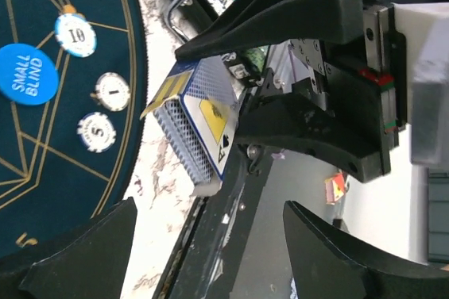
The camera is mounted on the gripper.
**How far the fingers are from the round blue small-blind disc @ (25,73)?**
Looks like 8.4 in.

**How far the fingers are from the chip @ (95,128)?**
Looks like 8.1 in.

